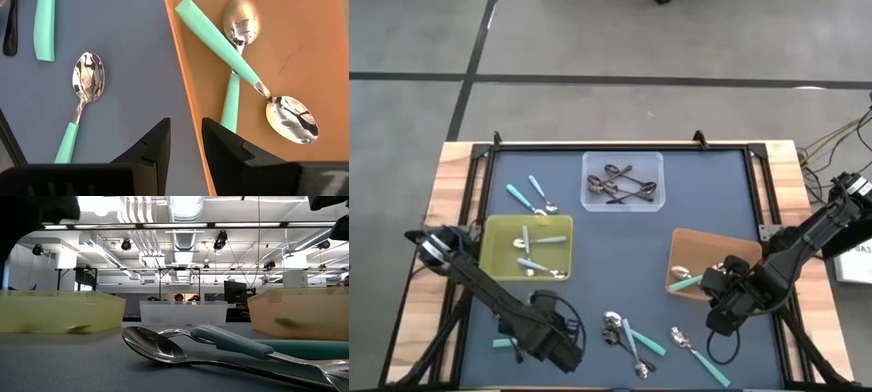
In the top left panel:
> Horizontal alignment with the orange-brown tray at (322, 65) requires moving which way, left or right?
Right!
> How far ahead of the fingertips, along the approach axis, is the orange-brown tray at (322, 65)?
9.5 cm from the fingertips.
